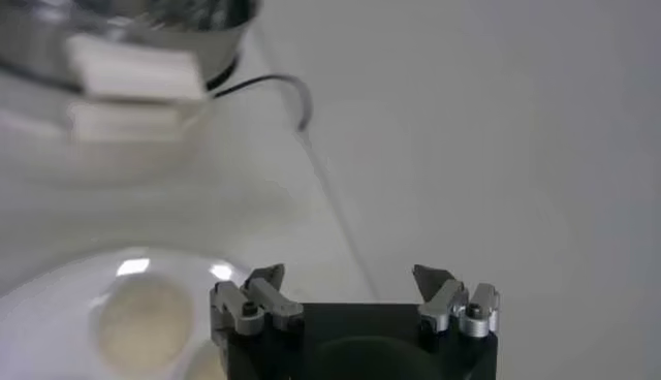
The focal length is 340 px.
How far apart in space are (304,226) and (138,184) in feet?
0.670

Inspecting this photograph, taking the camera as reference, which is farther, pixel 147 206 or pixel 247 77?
pixel 247 77

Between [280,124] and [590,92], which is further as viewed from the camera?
[280,124]

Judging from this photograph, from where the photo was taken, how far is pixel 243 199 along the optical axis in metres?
0.433

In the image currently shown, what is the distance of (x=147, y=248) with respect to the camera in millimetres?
342

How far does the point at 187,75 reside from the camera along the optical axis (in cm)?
30.4

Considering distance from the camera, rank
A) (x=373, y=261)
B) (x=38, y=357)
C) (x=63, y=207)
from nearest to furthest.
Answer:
(x=38, y=357), (x=63, y=207), (x=373, y=261)

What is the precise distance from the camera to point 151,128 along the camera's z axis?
1.225ft

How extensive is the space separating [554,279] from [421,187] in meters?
0.196

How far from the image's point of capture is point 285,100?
1.801 ft

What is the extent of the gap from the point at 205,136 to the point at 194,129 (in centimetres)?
1.6

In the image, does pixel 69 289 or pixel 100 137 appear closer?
pixel 69 289

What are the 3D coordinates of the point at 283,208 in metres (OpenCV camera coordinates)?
(-0.068, 0.022, 0.457)

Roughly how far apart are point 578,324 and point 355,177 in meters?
0.338

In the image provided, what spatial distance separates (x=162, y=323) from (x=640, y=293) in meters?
0.471

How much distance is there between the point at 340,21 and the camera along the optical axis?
0.532 meters

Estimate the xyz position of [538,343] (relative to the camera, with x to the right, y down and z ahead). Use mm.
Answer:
(217, 161, 357)

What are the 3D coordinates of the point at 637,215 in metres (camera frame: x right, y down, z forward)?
(0.302, 0.024, 0.333)

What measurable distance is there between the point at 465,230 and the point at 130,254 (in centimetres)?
38.1

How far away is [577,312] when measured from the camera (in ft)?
1.146

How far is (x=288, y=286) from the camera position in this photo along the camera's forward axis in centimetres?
40.5

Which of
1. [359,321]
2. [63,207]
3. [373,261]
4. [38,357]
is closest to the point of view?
[359,321]

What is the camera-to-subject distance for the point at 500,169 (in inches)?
15.62
